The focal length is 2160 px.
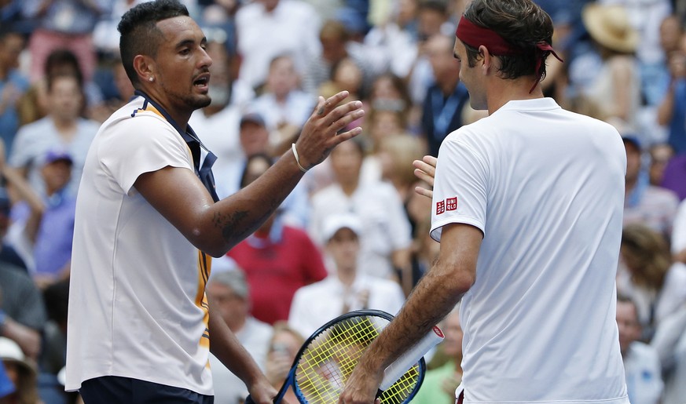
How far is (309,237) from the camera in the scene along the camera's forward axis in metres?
17.0

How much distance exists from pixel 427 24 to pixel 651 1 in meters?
2.53

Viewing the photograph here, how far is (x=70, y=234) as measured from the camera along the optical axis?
58.8 ft

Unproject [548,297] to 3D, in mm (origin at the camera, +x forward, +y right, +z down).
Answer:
(6992, 663, 310)

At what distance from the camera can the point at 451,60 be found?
20922mm

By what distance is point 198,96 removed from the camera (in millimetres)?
8031

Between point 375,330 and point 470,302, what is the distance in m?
1.03

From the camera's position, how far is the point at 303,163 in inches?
287

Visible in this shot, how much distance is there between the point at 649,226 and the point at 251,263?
3.08 m

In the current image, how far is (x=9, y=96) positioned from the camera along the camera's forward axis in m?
23.3

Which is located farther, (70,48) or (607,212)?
(70,48)

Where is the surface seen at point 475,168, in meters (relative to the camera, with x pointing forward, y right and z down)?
(6.91, 0.42, -0.11)

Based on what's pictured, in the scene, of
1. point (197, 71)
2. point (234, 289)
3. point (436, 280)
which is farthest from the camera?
point (234, 289)

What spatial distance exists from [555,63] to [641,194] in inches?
130

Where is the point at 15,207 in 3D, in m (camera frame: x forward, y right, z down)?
(20.02, -3.03, 0.05)

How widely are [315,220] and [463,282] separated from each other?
1185 cm

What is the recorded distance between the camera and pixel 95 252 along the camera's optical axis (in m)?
7.50

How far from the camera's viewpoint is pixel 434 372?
1323cm

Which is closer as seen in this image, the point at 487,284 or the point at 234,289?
the point at 487,284

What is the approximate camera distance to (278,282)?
16.7 meters

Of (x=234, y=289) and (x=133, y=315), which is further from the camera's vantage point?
(x=234, y=289)

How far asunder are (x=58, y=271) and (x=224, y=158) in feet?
8.75

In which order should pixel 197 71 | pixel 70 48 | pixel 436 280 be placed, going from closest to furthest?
pixel 436 280 → pixel 197 71 → pixel 70 48
